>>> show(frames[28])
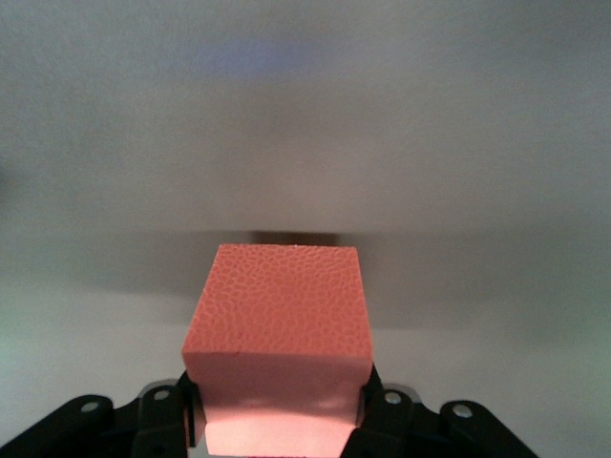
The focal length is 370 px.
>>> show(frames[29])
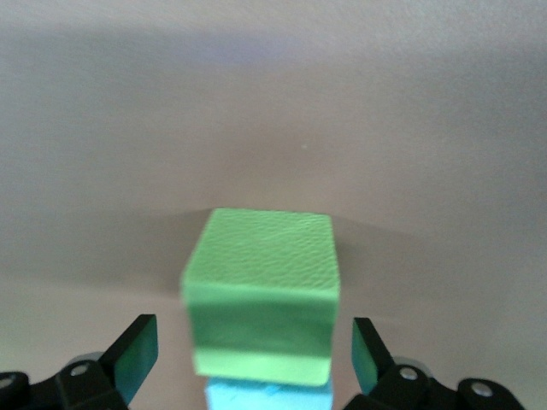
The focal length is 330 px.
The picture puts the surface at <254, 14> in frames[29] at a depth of 13 cm.
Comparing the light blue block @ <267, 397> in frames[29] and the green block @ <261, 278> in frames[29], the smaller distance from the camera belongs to the green block.
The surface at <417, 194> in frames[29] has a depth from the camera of 16 cm.
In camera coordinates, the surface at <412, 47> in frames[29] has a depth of 13 cm.
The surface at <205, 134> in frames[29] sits 16 cm from the camera.
